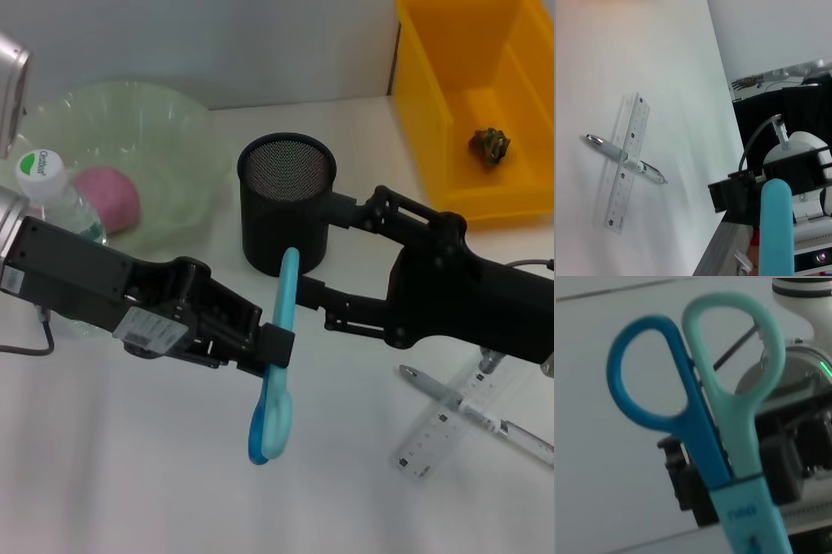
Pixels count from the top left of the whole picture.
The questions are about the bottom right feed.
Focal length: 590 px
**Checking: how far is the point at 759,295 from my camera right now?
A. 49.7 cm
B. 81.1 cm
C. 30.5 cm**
B. 81.1 cm

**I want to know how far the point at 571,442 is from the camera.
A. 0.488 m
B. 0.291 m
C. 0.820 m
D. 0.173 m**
C. 0.820 m

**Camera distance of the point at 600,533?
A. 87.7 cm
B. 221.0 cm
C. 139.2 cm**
A. 87.7 cm

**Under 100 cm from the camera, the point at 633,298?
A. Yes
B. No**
A. Yes

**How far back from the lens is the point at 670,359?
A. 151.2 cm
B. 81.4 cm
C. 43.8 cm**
B. 81.4 cm

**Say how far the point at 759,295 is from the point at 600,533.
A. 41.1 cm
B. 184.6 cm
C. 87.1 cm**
A. 41.1 cm

